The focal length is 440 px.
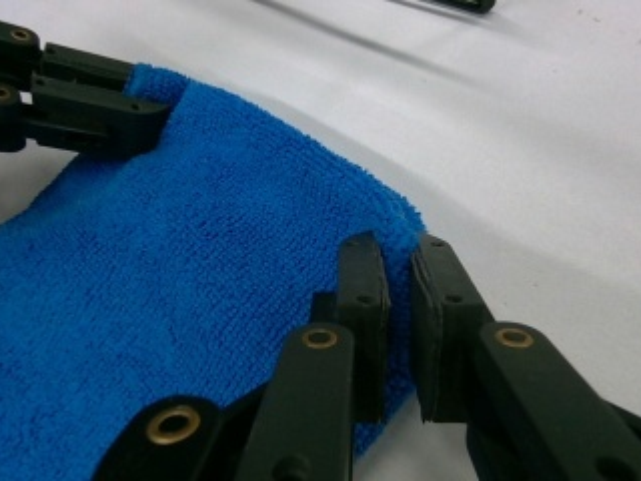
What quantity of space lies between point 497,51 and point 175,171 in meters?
0.11

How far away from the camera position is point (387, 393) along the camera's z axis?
9.0cm

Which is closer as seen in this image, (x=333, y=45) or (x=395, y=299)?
(x=395, y=299)

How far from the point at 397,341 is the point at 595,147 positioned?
78 mm

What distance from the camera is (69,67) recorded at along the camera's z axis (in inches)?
5.93

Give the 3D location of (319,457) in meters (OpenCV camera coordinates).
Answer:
(0.000, 0.023, 0.046)

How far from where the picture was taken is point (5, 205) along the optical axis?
0.20m

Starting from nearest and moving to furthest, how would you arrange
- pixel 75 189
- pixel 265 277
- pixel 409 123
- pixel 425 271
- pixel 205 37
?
pixel 425 271
pixel 265 277
pixel 409 123
pixel 75 189
pixel 205 37

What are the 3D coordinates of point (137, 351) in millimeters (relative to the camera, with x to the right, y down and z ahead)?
(-45, 28, 112)

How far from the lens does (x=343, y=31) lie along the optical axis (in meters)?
0.16

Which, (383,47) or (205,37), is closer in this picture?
(383,47)

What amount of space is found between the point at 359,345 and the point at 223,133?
0.09 m

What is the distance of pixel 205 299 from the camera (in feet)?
0.36

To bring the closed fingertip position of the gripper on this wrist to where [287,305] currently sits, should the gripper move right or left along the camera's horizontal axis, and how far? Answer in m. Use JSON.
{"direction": "left", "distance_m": 0.025}

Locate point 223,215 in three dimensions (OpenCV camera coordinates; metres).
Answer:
(-0.026, -0.007, 0.122)

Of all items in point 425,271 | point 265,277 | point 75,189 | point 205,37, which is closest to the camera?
point 425,271

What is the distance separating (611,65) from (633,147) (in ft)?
0.09

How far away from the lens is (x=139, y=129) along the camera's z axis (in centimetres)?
14.6

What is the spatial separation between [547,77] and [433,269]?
0.08 metres

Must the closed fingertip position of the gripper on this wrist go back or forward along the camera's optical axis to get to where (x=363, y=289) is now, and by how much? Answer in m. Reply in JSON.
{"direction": "back", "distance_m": 0.036}

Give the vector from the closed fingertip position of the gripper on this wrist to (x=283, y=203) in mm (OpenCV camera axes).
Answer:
(-27, -16, 3)

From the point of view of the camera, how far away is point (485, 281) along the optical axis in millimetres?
109

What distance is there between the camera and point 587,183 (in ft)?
0.35

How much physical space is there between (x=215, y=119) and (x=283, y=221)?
5.3 centimetres

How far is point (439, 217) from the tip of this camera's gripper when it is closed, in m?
0.02

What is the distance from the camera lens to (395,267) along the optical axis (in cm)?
9.1
